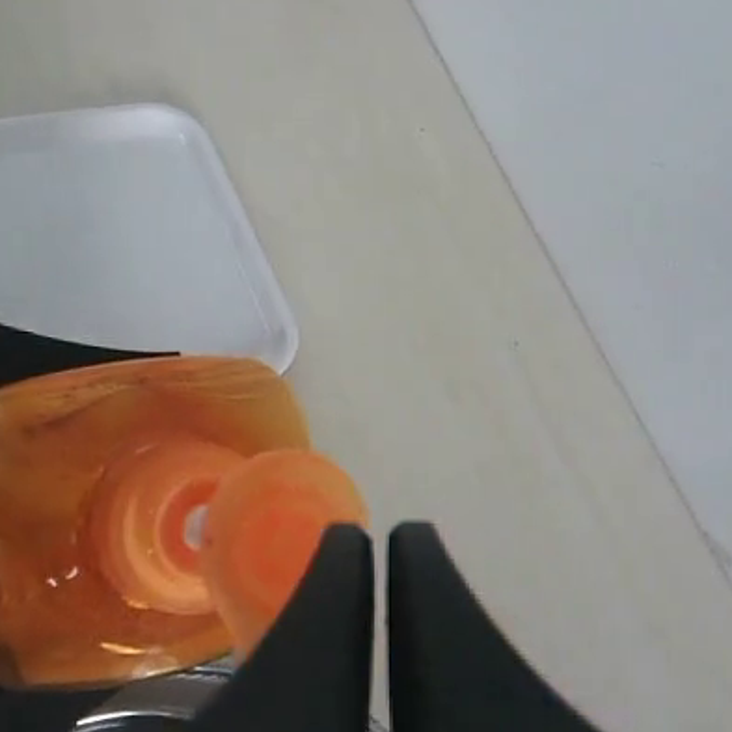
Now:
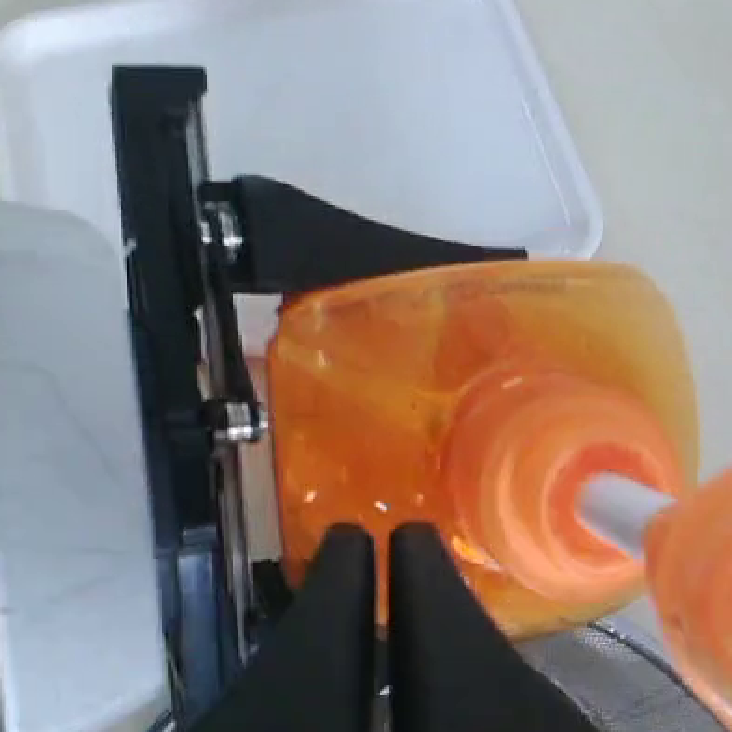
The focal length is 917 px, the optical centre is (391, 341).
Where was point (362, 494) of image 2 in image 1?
[17, 561]
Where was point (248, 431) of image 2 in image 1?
out of view
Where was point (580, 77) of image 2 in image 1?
[276, 212]
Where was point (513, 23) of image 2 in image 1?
[215, 166]
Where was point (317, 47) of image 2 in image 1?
[29, 185]
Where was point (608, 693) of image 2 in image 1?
out of view
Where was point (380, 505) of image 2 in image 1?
[33, 568]
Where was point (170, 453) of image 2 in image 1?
out of view
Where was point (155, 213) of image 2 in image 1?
out of view
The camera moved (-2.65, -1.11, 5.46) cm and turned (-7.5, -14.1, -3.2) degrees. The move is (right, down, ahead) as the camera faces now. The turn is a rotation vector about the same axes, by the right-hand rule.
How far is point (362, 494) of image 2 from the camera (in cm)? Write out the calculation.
In image 1: (17, 561)
Lens distortion: small
With the camera's turn undone = (17, 561) rotated by (7.5, 14.1, 3.2) degrees = (258, 413)
Parallax in x = 258 − 362 = -104 px
Pixels from centre = 258 − 391 = -133 px
Depth = (focal length × move right − pixels from centre × move ahead) ÷ parallax = (917 × (-2.65) − (-133) × 5.46) ÷ (-104) = (-2430.05 − (-726.18)) ÷ (-104) = -1703.87 ÷ (-104) = 16.4 cm
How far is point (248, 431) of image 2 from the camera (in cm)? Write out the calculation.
In image 1: out of view, so can't triangulate
Estimated depth ≈ 17.9 cm
